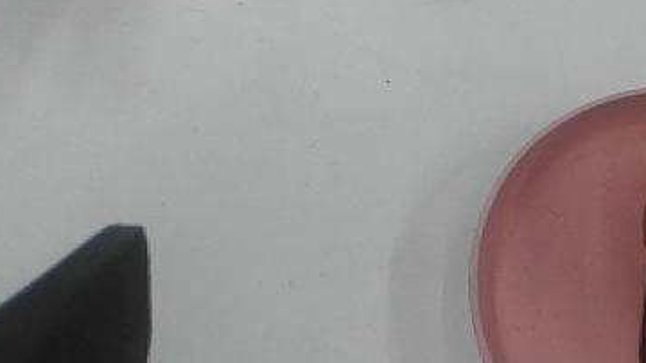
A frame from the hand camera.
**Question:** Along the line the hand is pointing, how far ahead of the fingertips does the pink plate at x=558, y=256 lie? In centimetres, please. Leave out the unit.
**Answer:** 22.8

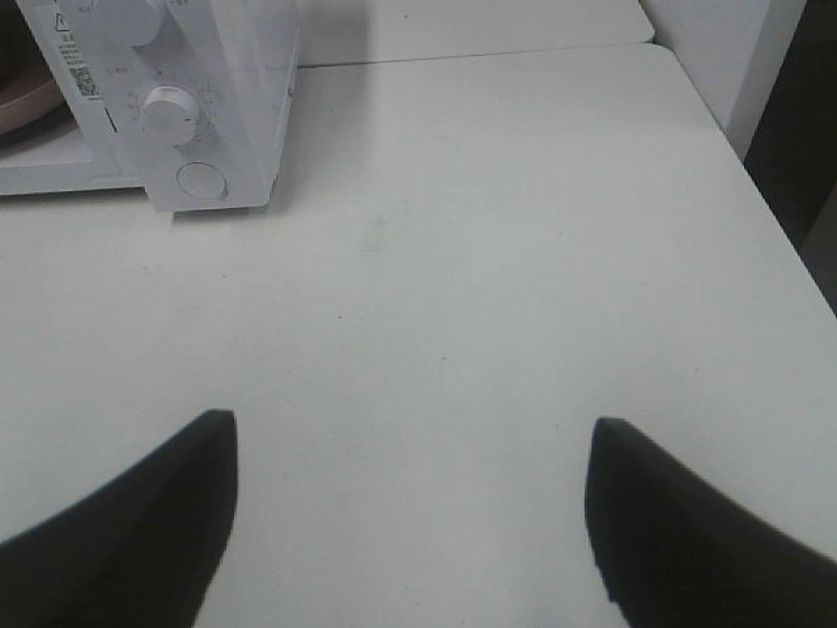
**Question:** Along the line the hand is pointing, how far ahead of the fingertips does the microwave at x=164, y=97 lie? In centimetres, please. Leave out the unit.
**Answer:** 36.0

